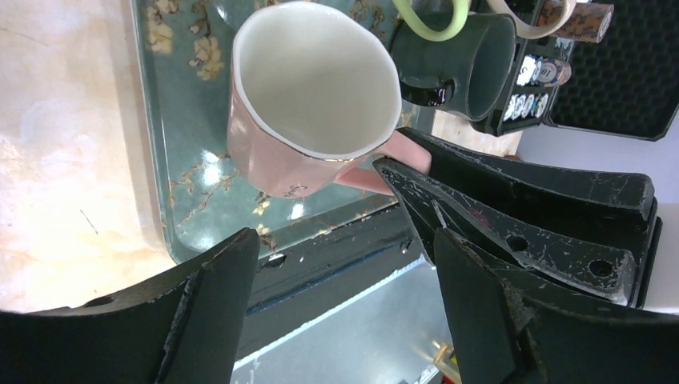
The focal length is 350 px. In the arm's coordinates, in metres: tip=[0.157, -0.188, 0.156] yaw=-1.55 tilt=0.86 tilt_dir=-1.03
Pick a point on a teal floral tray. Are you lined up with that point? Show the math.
Teal floral tray: at (213, 204)
Where the gripper would land, going straight down: (201, 153)
Error right in the image ≈ 0.002 m
Error up in the image ≈ -0.042 m
Image right, in the arm's axes = (cos(yaw), sin(yaw)) = (cos(-1.55), sin(-1.55)) = (0.021, -1.000)
Image up, in the arm's axes = (-sin(yaw), cos(yaw)) = (1.000, 0.021)
Move = error right * image right + error up * image up = 0.002 * (0.021, -1.000) + (-0.042) * (1.000, 0.021) = (-0.042, -0.003) m
New position = tip + move = (0.157, -0.188) + (-0.042, -0.003) = (0.115, -0.191) m
Length of the move = sqrt((-0.042)^2 + (-0.003)^2) = 0.042 m
Lined up (within 0.02 m)? 0.042 >= 0.02, so no
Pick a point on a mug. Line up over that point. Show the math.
Mug: at (315, 108)
Where the gripper would land, going straight down: (201, 153)
Error right in the image ≈ 0.061 m
Error up in the image ≈ 0.029 m
Image right, in the arm's axes = (cos(yaw), sin(yaw)) = (cos(-1.55), sin(-1.55)) = (0.021, -1.000)
Image up, in the arm's axes = (-sin(yaw), cos(yaw)) = (1.000, 0.021)
Move = error right * image right + error up * image up = 0.061 * (0.021, -1.000) + 0.029 * (1.000, 0.021) = (0.030, -0.060) m
New position = tip + move = (0.157, -0.188) + (0.030, -0.060) = (0.187, -0.248) m
Length of the move = sqrt(0.030^2 + (-0.060)^2) = 0.067 m
Lined up already (within 0.02 m)? 0.067 >= 0.02, so no
